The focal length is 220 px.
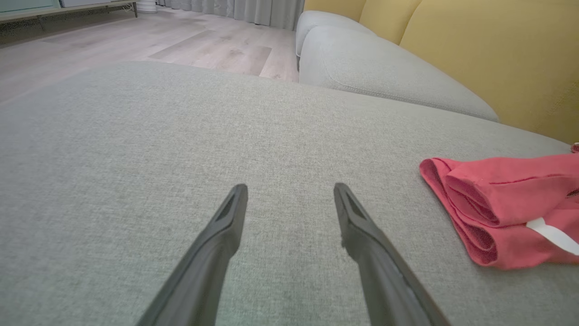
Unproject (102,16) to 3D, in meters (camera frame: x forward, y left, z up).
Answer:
(2.055, 1.829, 1.550)

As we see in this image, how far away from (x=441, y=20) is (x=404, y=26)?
404 millimetres

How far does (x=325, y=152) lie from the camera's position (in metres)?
0.221

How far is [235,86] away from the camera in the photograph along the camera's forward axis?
0.319 meters

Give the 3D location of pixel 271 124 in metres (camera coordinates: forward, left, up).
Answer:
(0.244, 0.020, 0.054)

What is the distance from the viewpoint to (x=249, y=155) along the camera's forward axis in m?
0.199

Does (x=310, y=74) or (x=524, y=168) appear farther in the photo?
(x=310, y=74)

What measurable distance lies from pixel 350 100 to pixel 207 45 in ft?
6.370

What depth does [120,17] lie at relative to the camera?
208.9 centimetres

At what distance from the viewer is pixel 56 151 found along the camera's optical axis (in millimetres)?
172

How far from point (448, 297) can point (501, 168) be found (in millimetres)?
137

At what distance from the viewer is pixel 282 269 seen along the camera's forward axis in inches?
5.31

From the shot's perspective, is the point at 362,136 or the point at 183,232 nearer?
the point at 183,232

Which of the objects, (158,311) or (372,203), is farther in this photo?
(372,203)

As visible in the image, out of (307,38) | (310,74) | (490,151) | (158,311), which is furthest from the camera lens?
(307,38)

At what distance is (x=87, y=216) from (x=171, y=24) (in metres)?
2.784

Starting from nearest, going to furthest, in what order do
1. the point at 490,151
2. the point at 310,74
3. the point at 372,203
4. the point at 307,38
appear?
the point at 372,203 < the point at 490,151 < the point at 310,74 < the point at 307,38

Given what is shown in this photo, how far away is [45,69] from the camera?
3.457 feet

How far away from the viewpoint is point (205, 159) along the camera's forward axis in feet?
0.615

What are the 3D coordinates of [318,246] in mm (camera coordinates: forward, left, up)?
(148, -19, -49)

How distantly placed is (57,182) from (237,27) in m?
3.114

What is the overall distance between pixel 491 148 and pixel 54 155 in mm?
481

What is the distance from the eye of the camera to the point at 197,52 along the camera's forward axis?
1.636 metres
